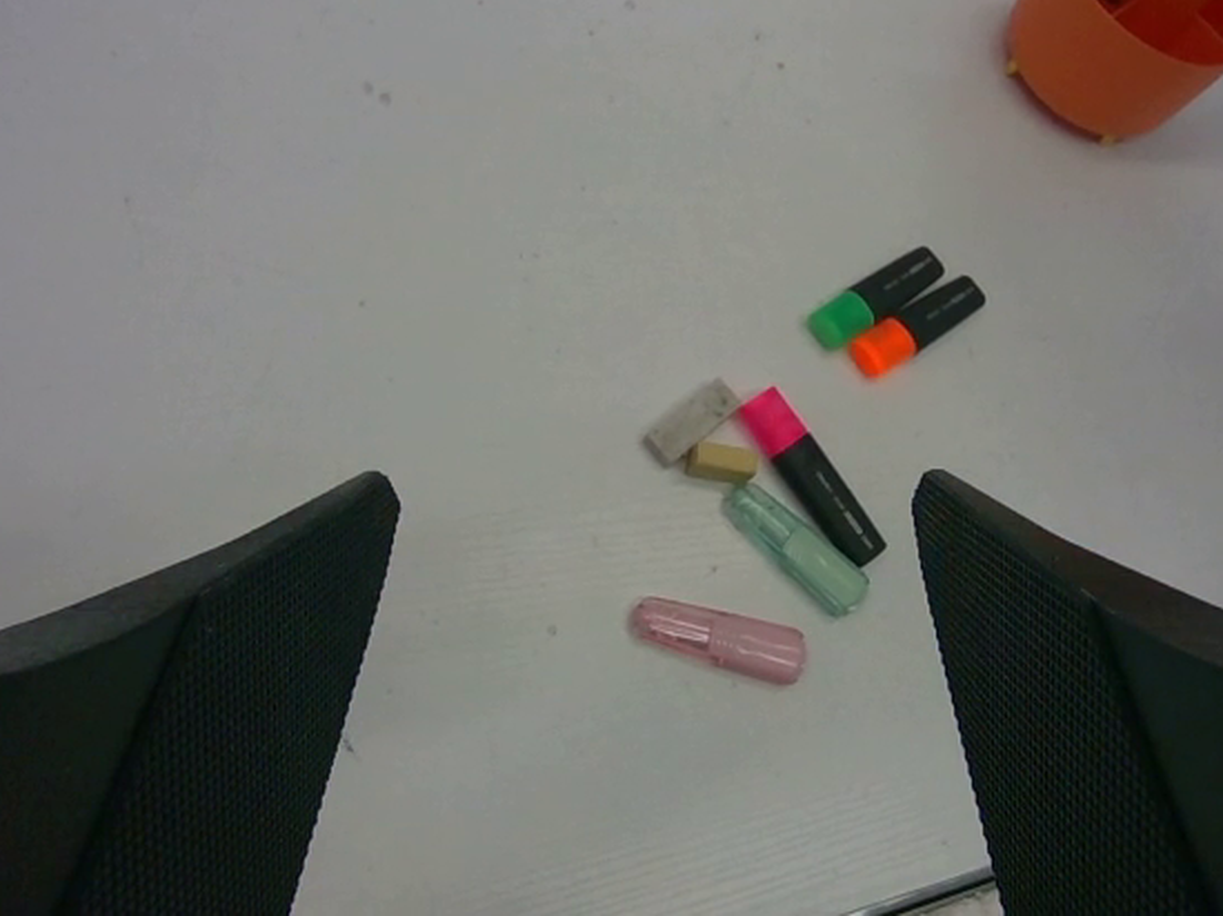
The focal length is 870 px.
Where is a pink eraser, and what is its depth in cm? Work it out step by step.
Location: (719, 641)
Edge pixels: (629, 619), (804, 661)
Apparent span = √((804 - 629)² + (661 - 619)²) = 180 px
Real span ≈ 8.7 cm
Depth = focal length · real span / apparent span = 870 · 8.7 / 180 = 42.0 cm
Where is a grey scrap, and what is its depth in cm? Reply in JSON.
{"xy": [692, 419], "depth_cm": 45.3}
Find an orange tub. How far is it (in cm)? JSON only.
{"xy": [1092, 72], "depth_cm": 58.7}
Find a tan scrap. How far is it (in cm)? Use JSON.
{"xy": [723, 463], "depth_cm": 43.8}
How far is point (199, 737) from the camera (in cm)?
9.2
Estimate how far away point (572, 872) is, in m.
0.365
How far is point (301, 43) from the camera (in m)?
0.489
